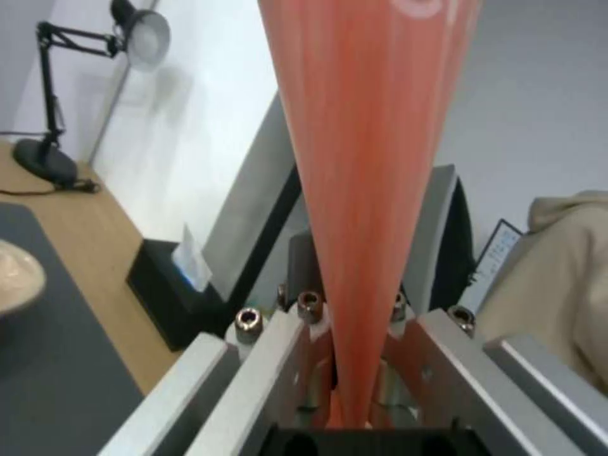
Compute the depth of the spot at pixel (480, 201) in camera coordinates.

Estimated at 236 centimeters.

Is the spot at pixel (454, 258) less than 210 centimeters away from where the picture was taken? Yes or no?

Yes

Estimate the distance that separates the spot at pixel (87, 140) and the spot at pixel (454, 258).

162 centimeters

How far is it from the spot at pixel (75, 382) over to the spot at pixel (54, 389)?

That's roughly 3 centimeters.

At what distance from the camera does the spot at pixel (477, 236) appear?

235 centimeters.

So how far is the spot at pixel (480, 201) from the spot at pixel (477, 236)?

That's roughly 21 centimeters.

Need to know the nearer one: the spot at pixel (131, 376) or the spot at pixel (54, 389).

That would be the spot at pixel (54, 389).

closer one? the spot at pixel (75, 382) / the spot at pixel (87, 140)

The spot at pixel (75, 382) is in front.

